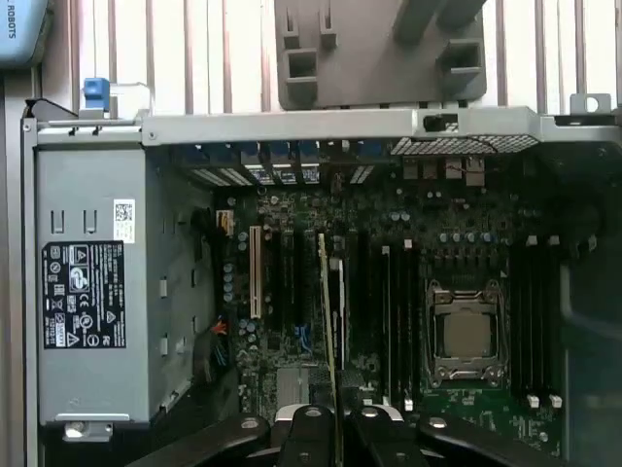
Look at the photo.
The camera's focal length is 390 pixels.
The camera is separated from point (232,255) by 37.1cm.
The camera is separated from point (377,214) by 37.0cm.
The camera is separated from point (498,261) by 36.6cm.
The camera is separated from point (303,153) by 25.8cm.
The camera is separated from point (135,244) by 22.7cm.
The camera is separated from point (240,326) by 36.5cm.
